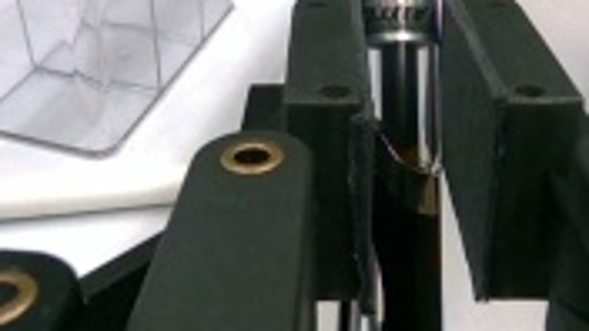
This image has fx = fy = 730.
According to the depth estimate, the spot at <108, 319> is 3.0 inches from the camera.
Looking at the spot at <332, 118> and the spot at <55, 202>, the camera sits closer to the spot at <332, 118>.
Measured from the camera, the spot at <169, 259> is 2.5 inches away.
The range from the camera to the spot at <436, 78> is 3.8 inches.
